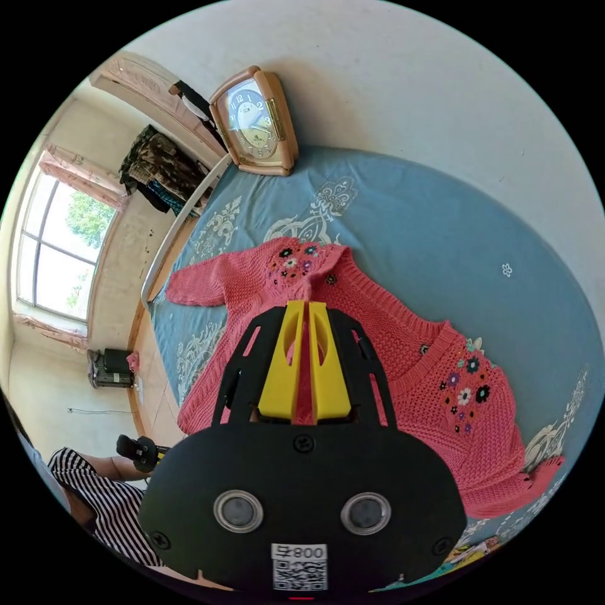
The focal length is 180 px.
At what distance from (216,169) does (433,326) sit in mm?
927

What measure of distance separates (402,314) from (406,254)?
11.0cm

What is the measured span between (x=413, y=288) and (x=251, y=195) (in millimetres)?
570

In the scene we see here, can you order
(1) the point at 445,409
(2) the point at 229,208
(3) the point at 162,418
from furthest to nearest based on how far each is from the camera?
(3) the point at 162,418 → (2) the point at 229,208 → (1) the point at 445,409

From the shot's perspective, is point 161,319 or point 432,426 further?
point 161,319

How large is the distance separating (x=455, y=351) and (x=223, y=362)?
47.7cm

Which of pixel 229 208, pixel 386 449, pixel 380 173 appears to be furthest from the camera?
pixel 229 208

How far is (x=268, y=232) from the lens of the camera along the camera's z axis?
44.1cm

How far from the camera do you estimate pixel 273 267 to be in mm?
349

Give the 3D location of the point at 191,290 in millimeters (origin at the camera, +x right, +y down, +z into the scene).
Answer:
(-399, -59, 542)

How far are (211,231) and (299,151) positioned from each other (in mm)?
439

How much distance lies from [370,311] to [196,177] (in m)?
2.096

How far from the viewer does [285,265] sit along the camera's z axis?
13.38 inches

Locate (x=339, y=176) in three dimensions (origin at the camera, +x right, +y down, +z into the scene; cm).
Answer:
(8.7, -33.3, 37.3)

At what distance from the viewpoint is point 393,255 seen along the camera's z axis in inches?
11.16

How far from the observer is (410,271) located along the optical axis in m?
0.265

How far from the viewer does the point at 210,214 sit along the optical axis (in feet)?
2.103

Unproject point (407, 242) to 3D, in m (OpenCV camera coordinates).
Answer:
(0.185, -0.118, 0.274)

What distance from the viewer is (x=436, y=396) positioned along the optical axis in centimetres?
19.7

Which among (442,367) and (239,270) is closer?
(442,367)

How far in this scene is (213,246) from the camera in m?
0.562

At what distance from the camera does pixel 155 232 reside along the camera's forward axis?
1.952m
